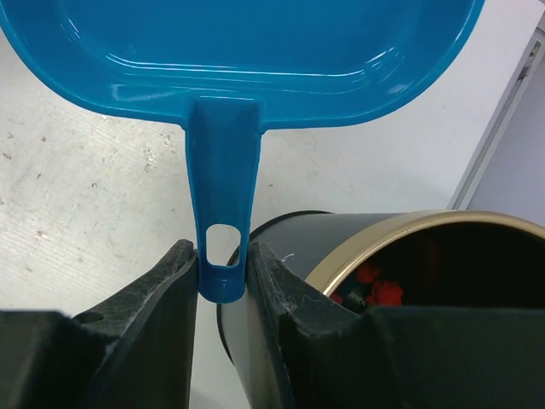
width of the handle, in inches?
0.8 inches.
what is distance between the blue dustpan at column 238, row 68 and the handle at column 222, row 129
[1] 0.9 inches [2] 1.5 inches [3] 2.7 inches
1
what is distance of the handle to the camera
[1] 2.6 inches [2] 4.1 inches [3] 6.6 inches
2
